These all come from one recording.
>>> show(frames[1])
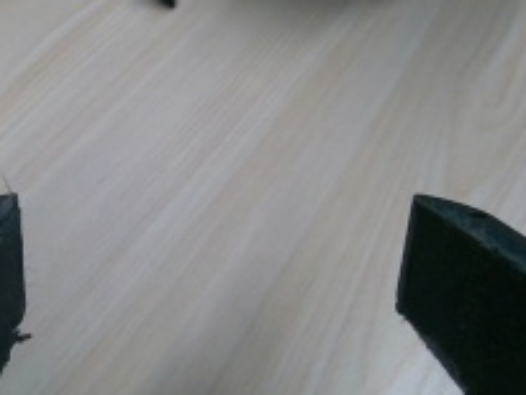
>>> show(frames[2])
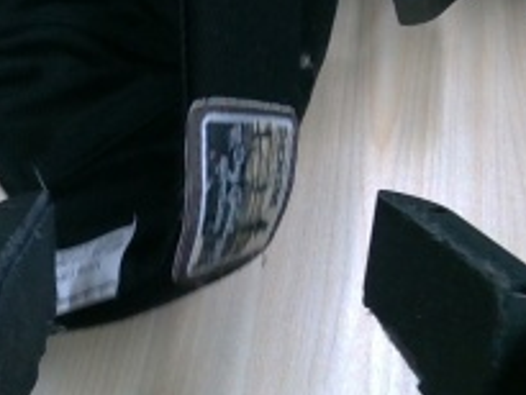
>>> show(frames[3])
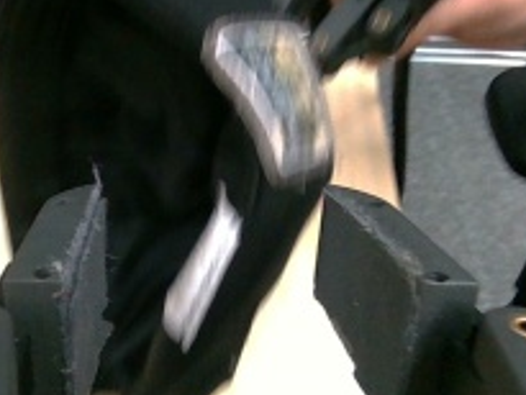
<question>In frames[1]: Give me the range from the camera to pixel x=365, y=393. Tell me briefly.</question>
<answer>Depth: 16.1 cm.</answer>
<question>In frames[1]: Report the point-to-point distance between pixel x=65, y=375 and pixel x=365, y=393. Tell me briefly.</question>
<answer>Approximately 8.3 cm.</answer>
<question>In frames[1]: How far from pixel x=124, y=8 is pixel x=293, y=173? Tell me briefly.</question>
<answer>Roughly 10.2 cm in a straight line.</answer>
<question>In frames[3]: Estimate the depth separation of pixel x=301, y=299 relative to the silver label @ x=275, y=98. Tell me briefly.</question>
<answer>Depth difference is 17.6 cm.</answer>
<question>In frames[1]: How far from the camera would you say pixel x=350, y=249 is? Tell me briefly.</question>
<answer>I'd estimate 18.7 cm.</answer>
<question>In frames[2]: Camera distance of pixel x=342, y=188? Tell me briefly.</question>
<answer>It's about 22.2 cm away.</answer>
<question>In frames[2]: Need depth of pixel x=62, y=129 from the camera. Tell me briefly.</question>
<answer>The camera is 21.0 cm from pixel x=62, y=129.</answer>
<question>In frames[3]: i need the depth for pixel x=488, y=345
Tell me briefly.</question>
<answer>The camera is 7.2 cm from pixel x=488, y=345.</answer>
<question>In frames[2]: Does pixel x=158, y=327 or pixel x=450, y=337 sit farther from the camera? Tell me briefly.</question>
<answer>Pixel x=158, y=327 sits farther back.</answer>
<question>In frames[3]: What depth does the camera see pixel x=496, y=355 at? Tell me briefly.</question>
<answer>It's 7.0 cm away.</answer>
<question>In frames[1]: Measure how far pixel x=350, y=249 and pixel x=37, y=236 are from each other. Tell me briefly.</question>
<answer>Roughly 9.9 cm.</answer>
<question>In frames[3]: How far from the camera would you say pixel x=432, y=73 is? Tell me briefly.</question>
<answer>It's roughly 143.1 cm from the lens.</answer>
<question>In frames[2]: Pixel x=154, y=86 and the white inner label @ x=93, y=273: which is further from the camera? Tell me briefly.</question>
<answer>My answer is pixel x=154, y=86.</answer>
